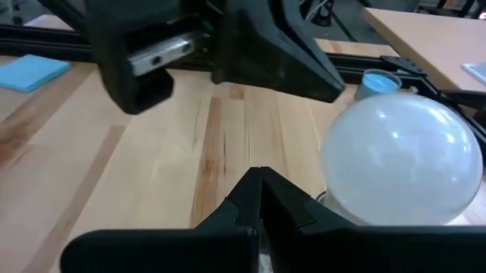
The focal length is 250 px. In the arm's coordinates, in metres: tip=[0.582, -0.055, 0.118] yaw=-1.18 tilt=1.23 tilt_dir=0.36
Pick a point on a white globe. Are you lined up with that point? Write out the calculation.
White globe: at (402, 161)
Where the gripper would land if it went straight down: below the picture
Gap right in the picture ≈ 0.056 m
Gap up in the picture ≈ 0.001 m
Picture right, in the arm's axes = (cos(yaw), sin(yaw)) = (cos(-1.18), sin(-1.18)) = (0.381, -0.925)
Picture up, in the arm's axes = (-sin(yaw), cos(yaw)) = (0.925, 0.381)
Move = gap right × picture right + gap up × picture up = 0.056 × (0.381, -0.925) + 0.001 × (0.925, 0.381) = (0.022, -0.051) m
Goal = tip + move = (0.582, -0.055) + (0.022, -0.051) = (0.604, -0.106) m
Distance to move = √(0.022² + (-0.051)²) = 0.056 m
Lined up (within 0.02 m)? 0.056 ≥ 0.02, so no
